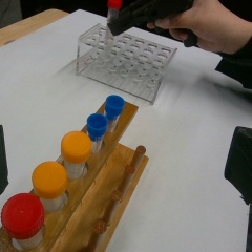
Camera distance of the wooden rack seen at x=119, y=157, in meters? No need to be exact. 0.29 m.
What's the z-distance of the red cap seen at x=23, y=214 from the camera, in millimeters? 114 mm.
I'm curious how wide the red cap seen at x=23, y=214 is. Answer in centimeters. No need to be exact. 2 cm.
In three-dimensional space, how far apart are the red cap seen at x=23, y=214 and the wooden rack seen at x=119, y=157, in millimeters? 185 mm.
